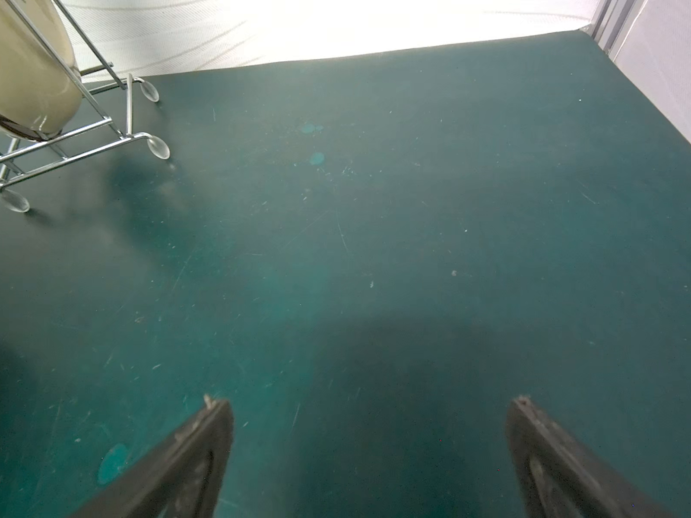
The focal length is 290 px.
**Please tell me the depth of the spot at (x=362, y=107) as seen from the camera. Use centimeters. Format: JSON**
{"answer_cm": 30.5}

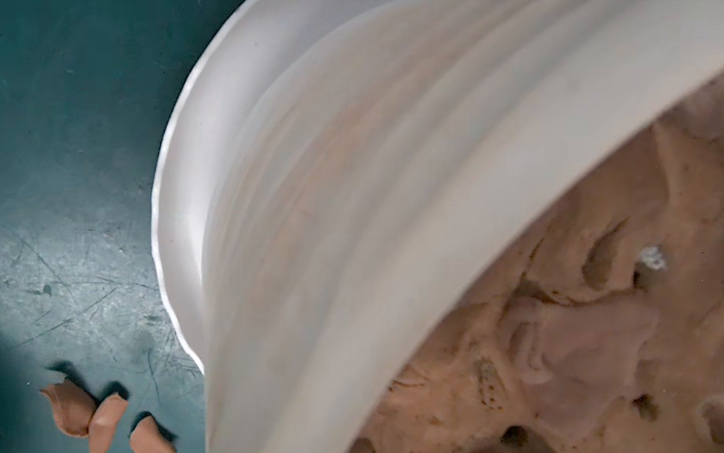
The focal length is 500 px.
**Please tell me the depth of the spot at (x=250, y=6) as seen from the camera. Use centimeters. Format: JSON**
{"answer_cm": 18.6}

